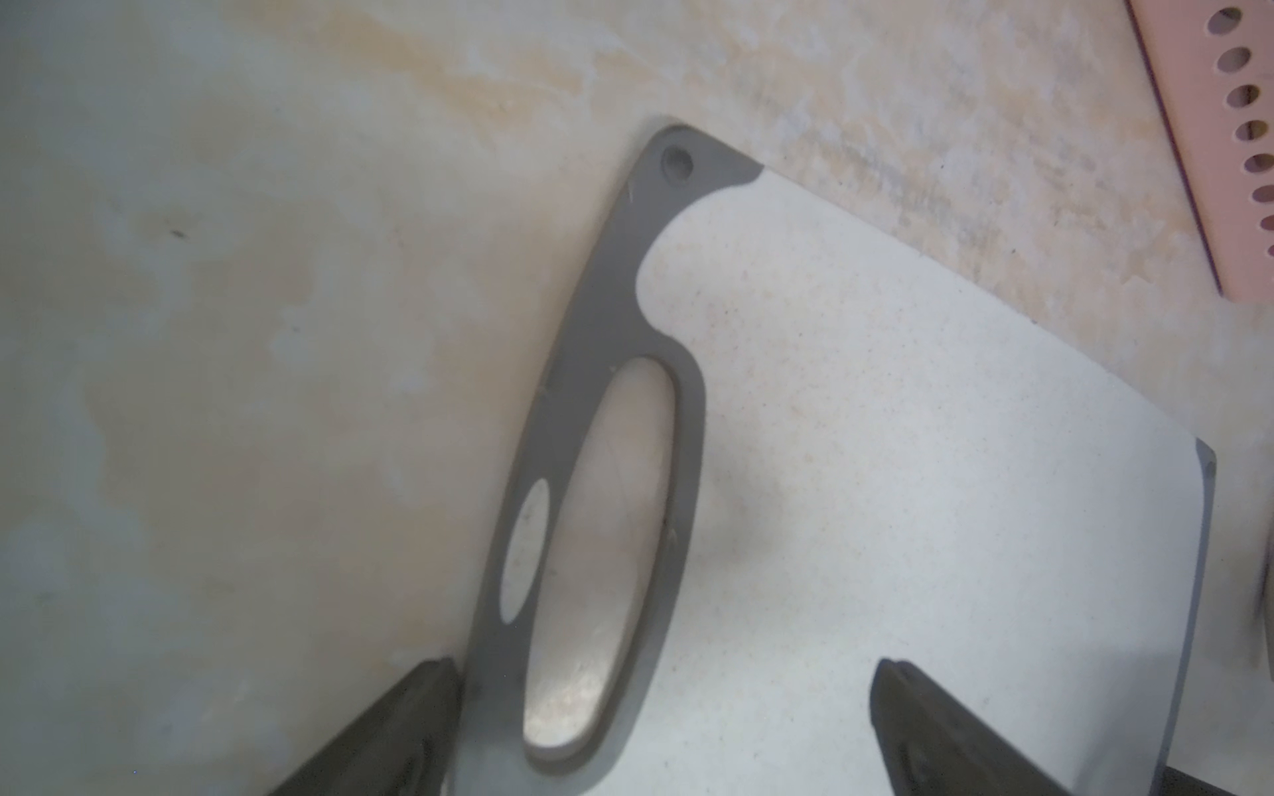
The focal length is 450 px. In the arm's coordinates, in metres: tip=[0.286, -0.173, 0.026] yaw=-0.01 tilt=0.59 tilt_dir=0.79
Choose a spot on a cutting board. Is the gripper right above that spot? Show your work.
Cutting board: pixel (935, 499)
Spot straight below the gripper: (631, 642)
Error right in the image: about 0.106 m
Error up in the image: about 0.021 m
Image right, in the arm's axes = (cos(yaw), sin(yaw)) = (cos(-0.01), sin(-0.01)) = (1.000, -0.010)
Image up, in the arm's axes = (-sin(yaw), cos(yaw)) = (0.010, 1.000)
Move = error right * image right + error up * image up = 0.106 * (1.000, -0.010) + 0.021 * (0.010, 1.000) = (0.106, 0.020) m
Target = tip + move = (0.286, -0.173) + (0.106, 0.020) = (0.392, -0.153) m
Distance to move = sqrt(0.106^2 + 0.020^2) = 0.108 m
Lined up (within 0.02 m)? 0.108 >= 0.02, so no
